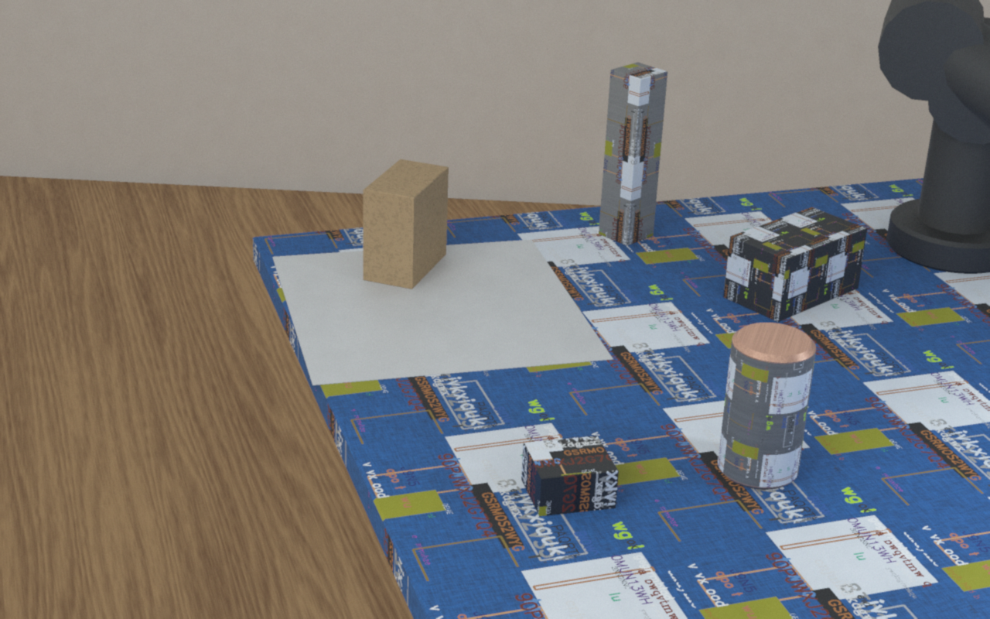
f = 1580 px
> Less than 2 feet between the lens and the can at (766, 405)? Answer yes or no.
No
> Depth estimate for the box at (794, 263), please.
5.1 feet
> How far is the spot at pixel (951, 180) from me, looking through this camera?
5.5 feet
